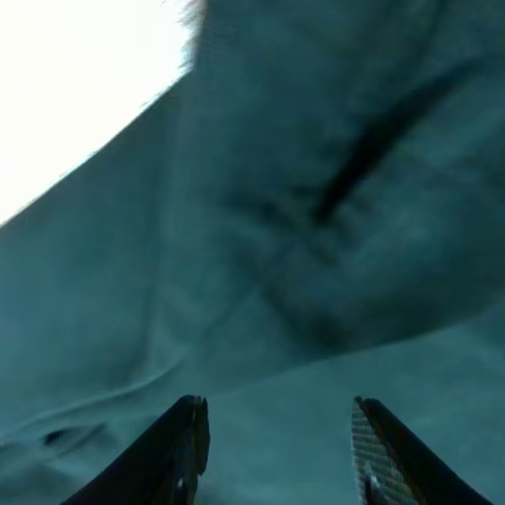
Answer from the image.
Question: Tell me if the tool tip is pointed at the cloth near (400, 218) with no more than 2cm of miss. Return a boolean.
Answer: false

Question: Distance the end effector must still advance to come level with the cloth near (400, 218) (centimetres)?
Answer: 3.0

